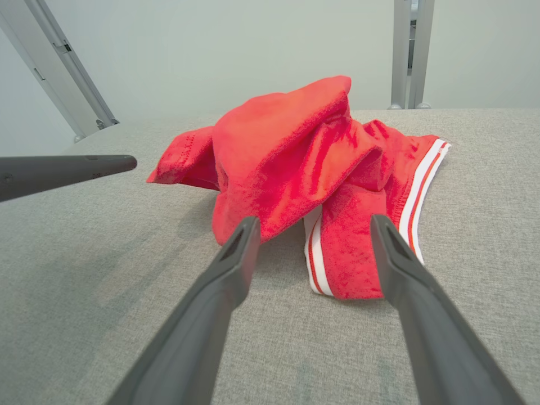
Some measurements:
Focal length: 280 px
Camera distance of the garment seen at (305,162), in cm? Approx. 18.7 cm.
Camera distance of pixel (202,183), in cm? Approx. 26.6 cm.
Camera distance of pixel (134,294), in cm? Approx. 25.1 cm.
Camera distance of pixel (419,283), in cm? Approx. 7.2 cm.
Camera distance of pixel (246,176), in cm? Approx. 18.0 cm.
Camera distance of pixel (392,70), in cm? Approx. 64.2 cm.
